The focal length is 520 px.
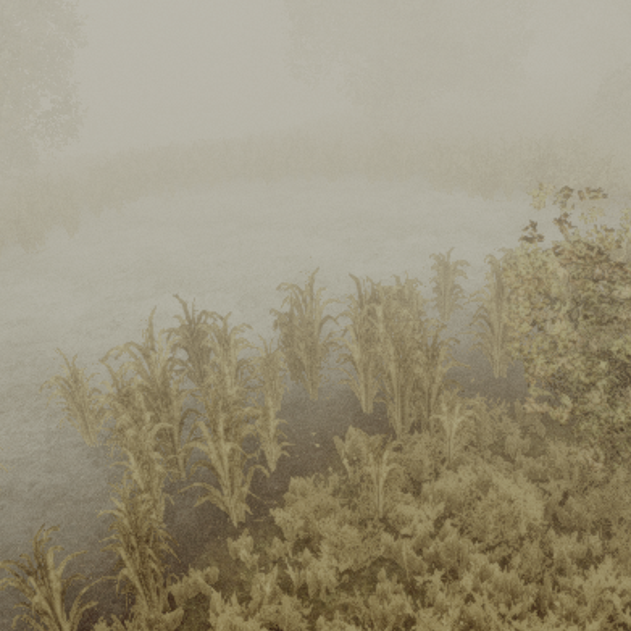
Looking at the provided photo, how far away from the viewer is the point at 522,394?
841 centimetres

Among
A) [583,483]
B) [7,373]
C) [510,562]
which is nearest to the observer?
[510,562]

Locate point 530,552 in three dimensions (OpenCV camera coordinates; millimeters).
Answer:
(2068, 2291, 5475)

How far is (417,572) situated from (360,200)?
15.5m

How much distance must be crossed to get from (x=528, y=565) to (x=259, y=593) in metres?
2.69

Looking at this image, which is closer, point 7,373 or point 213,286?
point 7,373

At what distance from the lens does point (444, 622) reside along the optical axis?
4773 mm

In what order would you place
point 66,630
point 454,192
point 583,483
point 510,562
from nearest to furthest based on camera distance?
point 66,630
point 510,562
point 583,483
point 454,192

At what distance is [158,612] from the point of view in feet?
16.7

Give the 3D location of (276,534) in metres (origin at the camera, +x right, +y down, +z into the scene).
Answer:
(-0.49, 2.55, 6.28)

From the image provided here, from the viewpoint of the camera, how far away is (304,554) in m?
5.79

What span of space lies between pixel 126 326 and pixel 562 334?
897 cm

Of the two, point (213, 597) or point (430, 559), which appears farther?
point (430, 559)

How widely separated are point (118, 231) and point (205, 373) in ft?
39.5

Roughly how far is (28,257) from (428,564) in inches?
628

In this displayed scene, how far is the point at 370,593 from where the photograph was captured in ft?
18.4

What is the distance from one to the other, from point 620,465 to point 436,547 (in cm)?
227

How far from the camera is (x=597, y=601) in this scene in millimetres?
5220

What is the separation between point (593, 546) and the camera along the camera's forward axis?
5.97 m

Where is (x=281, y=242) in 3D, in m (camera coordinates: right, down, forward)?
(-1.12, -2.33, 16.02)

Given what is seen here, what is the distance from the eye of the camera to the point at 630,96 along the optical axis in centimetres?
2359

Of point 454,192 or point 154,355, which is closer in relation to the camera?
point 154,355

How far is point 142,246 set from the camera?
55.0 ft
